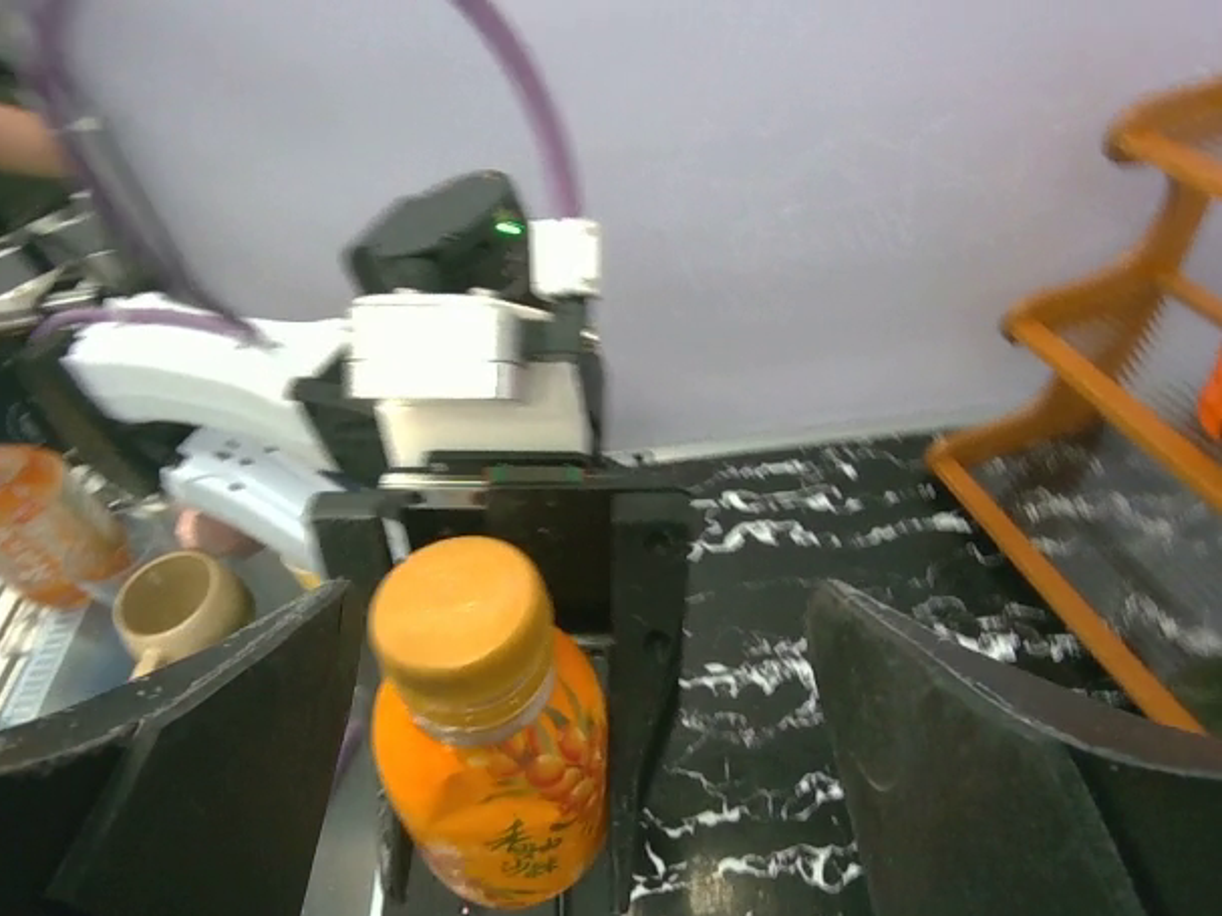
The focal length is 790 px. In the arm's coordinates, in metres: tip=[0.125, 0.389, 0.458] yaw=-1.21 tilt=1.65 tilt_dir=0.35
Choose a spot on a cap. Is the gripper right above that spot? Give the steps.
Cap: pixel (460, 615)
Spot straight below the gripper: (630, 836)
Offset right in the picture ~ -0.027 m
Offset up in the picture ~ 0.009 m
Picture right, in the arm's axes = (cos(yaw), sin(yaw)) = (cos(-1.21), sin(-1.21)) = (0.353, -0.936)
Picture up, in the arm's axes = (-sin(yaw), cos(yaw)) = (0.936, 0.353)
Move = offset right * picture right + offset up * picture up = -0.027 * (0.353, -0.936) + 0.009 * (0.936, 0.353) = (-0.001, 0.028) m
Target = tip + move = (0.125, 0.389) + (-0.001, 0.028) = (0.124, 0.417) m
Distance to move = sqrt((-0.001)**2 + 0.028**2) = 0.028 m
Lined up (within 0.02 m)? 0.028 >= 0.02, so no
